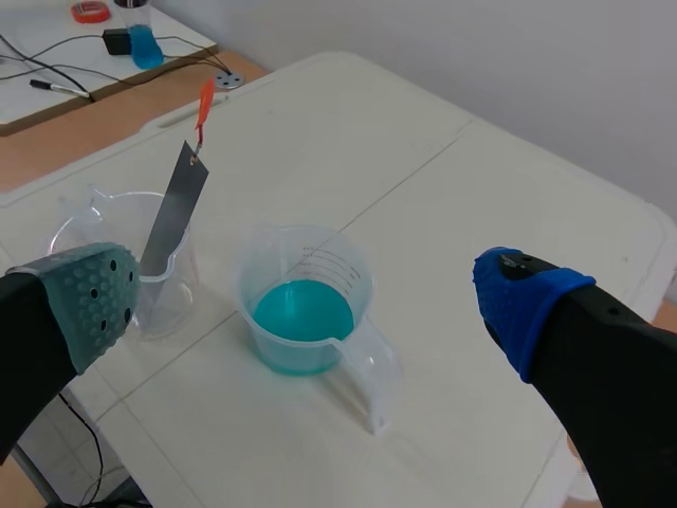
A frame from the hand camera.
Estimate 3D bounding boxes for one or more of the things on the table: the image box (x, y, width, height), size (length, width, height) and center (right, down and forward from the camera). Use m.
measuring cup: [236, 225, 166, 208], [0.136, 0.092, 0.082], [-0.017, 0.058, 0.303] m

